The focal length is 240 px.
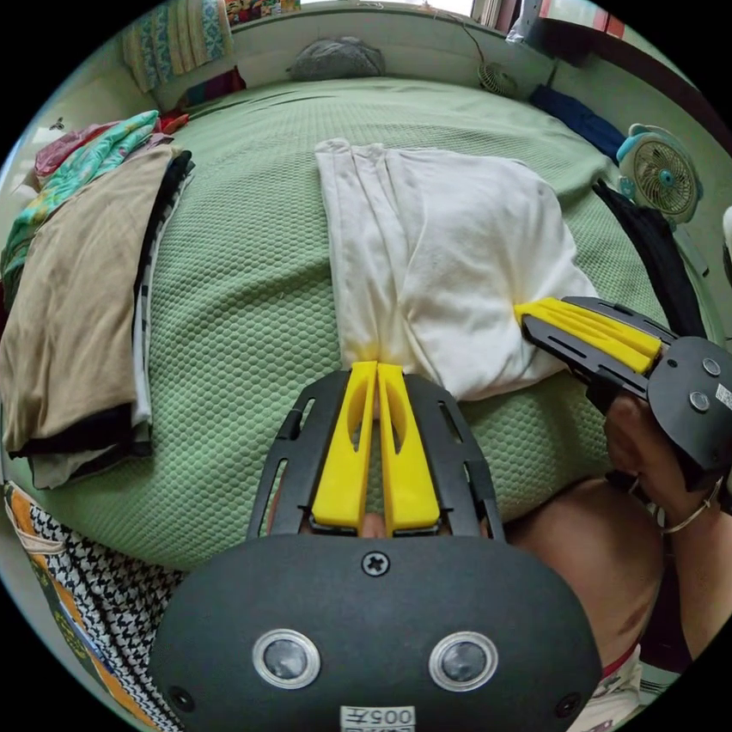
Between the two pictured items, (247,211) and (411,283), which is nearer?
(411,283)

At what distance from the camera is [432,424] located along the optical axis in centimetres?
8.7

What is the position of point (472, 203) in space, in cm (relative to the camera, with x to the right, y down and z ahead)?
(7.8, -12.5, 14.8)

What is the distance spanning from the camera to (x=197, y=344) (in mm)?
140

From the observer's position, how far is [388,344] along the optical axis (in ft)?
0.477

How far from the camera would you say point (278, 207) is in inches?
6.65

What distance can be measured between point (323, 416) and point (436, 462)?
0.045 metres

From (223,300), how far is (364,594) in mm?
172

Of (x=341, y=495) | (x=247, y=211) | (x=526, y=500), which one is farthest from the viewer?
(x=247, y=211)

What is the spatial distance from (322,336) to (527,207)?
0.636ft

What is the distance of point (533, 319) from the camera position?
135 mm

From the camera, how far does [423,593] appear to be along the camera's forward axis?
3.7 centimetres

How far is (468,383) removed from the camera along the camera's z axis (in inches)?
5.12

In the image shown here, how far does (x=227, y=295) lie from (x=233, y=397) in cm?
6.9

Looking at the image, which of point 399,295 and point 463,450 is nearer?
point 463,450

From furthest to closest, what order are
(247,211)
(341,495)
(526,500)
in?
(247,211), (526,500), (341,495)

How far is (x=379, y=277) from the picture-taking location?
0.139 meters

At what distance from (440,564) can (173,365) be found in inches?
7.24

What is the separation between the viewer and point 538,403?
127 millimetres

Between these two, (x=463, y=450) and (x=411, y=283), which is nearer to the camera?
(x=463, y=450)

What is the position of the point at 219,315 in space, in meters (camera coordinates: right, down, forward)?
(-0.098, -0.035, 0.144)

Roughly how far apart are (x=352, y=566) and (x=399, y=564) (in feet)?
0.036

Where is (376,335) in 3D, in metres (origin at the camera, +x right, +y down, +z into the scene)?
(0.006, -0.018, 0.142)
